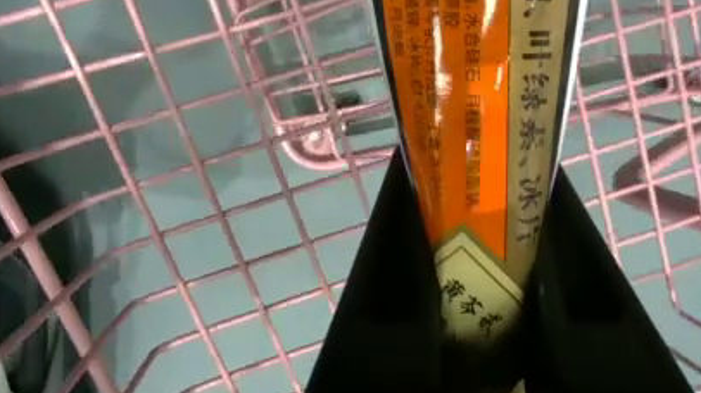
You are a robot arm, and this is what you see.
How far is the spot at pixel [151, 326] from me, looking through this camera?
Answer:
roughly 908 mm
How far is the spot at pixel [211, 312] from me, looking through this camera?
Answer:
roughly 865 mm
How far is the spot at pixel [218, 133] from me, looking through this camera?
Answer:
roughly 795 mm
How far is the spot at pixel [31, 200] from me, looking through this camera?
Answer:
roughly 831 mm
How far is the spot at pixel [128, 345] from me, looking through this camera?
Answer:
roughly 922 mm
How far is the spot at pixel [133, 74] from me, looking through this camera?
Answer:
roughly 771 mm
